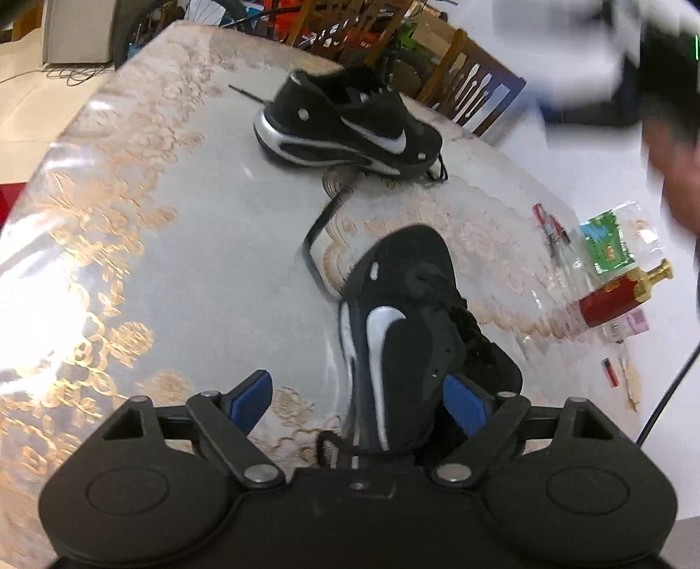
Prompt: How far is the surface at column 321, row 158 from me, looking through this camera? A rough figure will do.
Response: It's 35 cm away.

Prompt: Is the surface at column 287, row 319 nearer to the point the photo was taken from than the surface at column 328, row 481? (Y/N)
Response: N

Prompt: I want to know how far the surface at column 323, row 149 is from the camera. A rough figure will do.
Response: 33 cm, roughly.

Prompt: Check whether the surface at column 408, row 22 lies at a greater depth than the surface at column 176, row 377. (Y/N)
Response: Y

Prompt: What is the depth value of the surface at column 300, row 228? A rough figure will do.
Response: 32 cm, roughly.

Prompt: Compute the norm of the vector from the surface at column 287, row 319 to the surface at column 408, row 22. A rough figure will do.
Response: Roughly 191 cm in a straight line.

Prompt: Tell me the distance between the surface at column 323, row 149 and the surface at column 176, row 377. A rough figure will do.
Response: It's about 27 cm.

